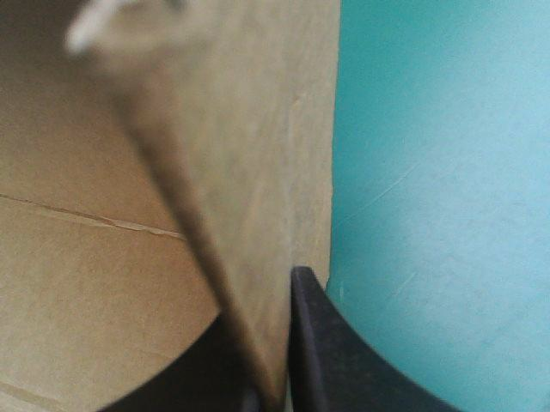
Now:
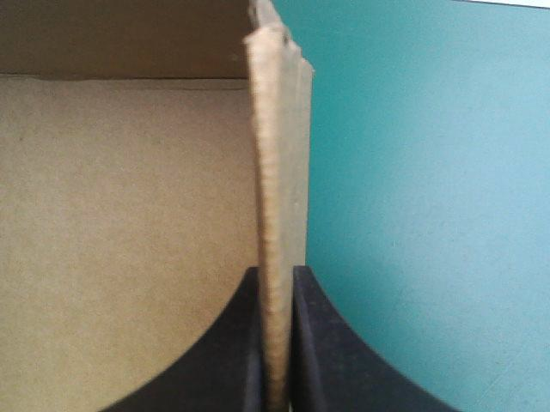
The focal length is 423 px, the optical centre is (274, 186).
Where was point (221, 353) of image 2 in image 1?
on the gripper
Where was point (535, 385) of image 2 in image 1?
[413, 217]
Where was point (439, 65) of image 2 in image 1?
out of view
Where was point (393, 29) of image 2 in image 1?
out of view
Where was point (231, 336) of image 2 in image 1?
on the gripper
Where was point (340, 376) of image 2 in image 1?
on the gripper
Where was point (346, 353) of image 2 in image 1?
on the gripper
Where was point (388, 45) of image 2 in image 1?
out of view
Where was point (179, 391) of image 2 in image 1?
on the gripper
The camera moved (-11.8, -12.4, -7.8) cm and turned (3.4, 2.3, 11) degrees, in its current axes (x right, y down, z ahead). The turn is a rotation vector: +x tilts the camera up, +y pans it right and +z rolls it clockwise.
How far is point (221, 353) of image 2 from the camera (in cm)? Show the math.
Match in image 1: it moves with the camera, so can't triangulate
Depth ≈ 7.6 cm
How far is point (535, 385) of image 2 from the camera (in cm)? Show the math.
Match in image 1: (413, 217)
Lens distortion: small
Corrected for the turn = (413, 217) rotated by (-3.4, -2.3, -11) degrees = (401, 216)
Parallax in y = 216 - 385 = -169 px
Pixels from centre = 216 - 186 = 30 px
Depth = (focal length · move down - pixels from centre · move ahead) / parallax = (423 · (-12.4) - 30 · (-7.8)) / (-169) = (-5245.2 - (-234)) / (-169) = -5011.2 / (-169) = 29.7 cm
